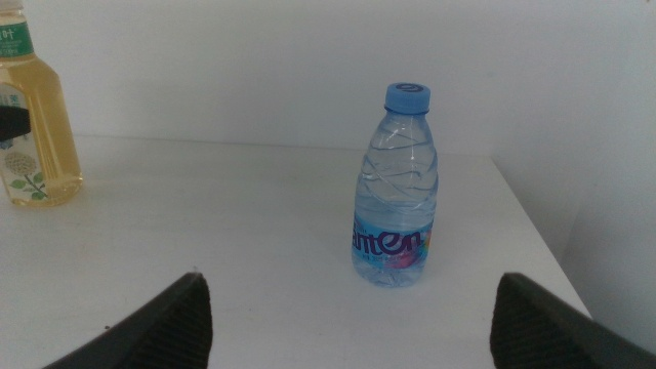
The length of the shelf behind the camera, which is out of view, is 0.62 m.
Query: Quick sanity check: is the tea bottle at 37,133 closer than 0.96 metres to the end effector tips? Answer yes or no.
Result: yes
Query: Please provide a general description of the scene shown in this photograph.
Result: A clear plastic bottle with a blue cap and a colourful label stands on a white surface, in front of a plain pale wall. At the left edge, a second bottle containing yellowish liquid is partly visible. Two dark gripper fingers extend into view along the lower edge.
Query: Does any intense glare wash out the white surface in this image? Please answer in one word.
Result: No
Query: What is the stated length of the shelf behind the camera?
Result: The stated length of the shelf is 0.62 m.
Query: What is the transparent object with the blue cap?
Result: A plastic water bottle
